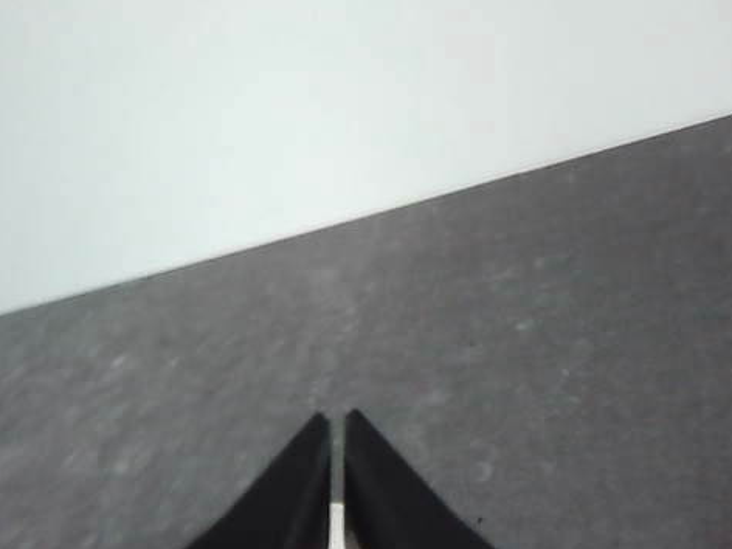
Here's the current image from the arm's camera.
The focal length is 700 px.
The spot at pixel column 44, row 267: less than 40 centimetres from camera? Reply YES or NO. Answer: NO
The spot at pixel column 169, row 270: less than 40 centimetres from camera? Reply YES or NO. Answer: NO
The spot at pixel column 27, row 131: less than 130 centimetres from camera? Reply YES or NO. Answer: YES
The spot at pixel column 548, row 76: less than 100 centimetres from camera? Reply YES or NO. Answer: YES
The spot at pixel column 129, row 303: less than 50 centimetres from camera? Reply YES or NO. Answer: NO
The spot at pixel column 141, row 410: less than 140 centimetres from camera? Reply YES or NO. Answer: YES
